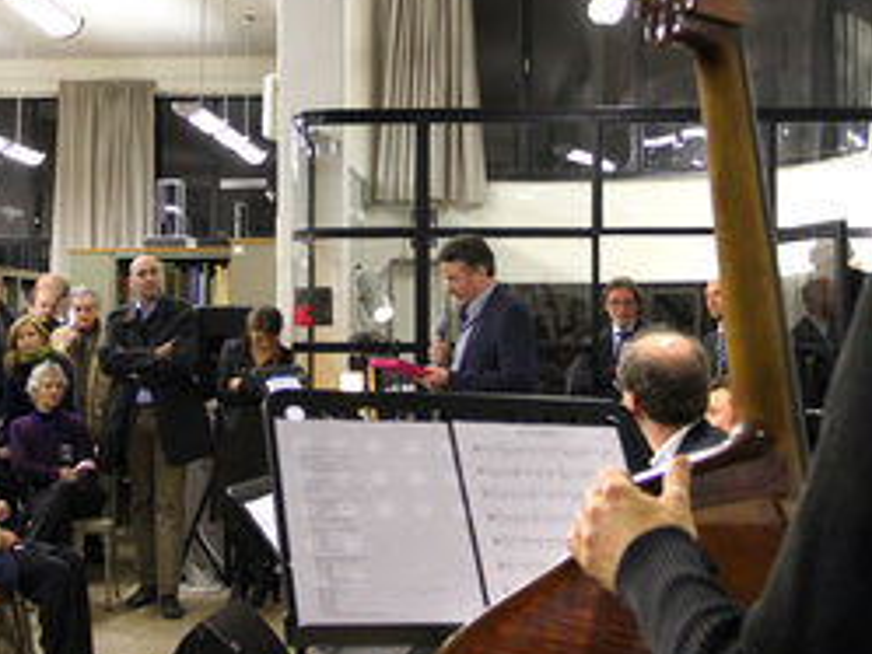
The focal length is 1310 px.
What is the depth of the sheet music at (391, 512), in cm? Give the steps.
Edges: (378, 420), (378, 630)
Physical size ~ 28.0 cm
Apparent size = 630 - 420 = 210 px
Distance from the camera = focal length * physical size / apparent size = 1310 * 28.0 / 210 = 174.7 cm
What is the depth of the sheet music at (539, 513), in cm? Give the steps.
Edges: (495, 422), (495, 604)
Physical size ~ 22.3 cm
Apparent size = 604 - 422 = 182 px
Distance from the camera = focal length * physical size / apparent size = 1310 * 22.3 / 182 = 160.5 cm
